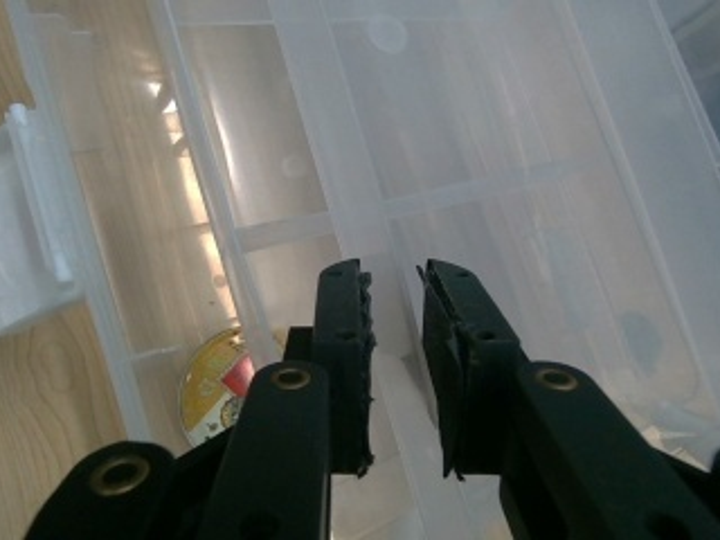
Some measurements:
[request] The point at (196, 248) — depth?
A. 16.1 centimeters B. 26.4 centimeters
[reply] B. 26.4 centimeters
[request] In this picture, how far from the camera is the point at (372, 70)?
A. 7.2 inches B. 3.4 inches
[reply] A. 7.2 inches
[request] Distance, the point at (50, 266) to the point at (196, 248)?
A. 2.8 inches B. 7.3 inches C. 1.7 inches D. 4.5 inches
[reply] D. 4.5 inches
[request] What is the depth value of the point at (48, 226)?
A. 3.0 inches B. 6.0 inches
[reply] B. 6.0 inches
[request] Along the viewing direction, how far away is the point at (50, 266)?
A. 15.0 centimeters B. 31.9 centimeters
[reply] A. 15.0 centimeters
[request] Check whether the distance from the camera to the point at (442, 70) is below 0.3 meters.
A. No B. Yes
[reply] B. Yes
